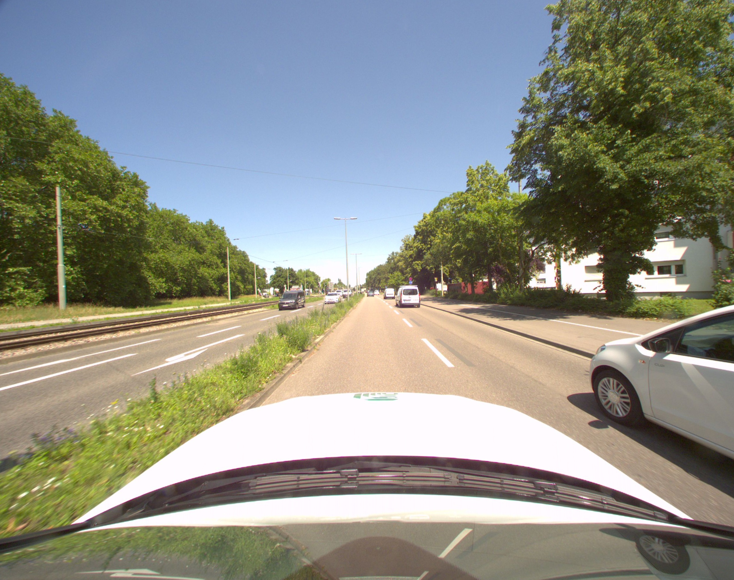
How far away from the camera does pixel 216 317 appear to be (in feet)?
63.3

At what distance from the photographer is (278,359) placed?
5.38m

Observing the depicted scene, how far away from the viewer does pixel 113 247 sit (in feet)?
90.0

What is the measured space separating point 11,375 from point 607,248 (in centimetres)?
1859

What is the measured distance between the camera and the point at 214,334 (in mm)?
11051

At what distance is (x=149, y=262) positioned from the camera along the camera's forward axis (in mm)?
35203

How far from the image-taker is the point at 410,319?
13.7 meters

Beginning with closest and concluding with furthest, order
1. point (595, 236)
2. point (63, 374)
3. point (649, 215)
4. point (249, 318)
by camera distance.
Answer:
point (63, 374) → point (649, 215) → point (595, 236) → point (249, 318)

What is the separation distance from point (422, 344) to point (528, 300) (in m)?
13.5

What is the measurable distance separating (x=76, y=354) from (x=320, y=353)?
26.5ft

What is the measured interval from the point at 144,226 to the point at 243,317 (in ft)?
68.0

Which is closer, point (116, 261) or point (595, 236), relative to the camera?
point (595, 236)

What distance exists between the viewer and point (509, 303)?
19634 mm

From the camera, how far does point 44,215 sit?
2502 centimetres

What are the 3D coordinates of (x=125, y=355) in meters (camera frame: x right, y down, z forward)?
(-7.08, 1.89, 7.87)

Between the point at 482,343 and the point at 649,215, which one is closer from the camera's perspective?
the point at 482,343

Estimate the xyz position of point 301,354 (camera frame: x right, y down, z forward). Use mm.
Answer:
(-1596, 1458, 6164)

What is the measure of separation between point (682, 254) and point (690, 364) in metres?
26.1

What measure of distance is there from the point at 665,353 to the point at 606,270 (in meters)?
12.0

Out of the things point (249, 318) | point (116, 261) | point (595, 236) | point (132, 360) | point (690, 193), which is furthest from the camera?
point (116, 261)

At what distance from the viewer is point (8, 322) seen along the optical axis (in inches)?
662

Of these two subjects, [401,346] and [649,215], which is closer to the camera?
[401,346]

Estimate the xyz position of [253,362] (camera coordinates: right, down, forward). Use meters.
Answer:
(-1.92, 1.18, 4.43)
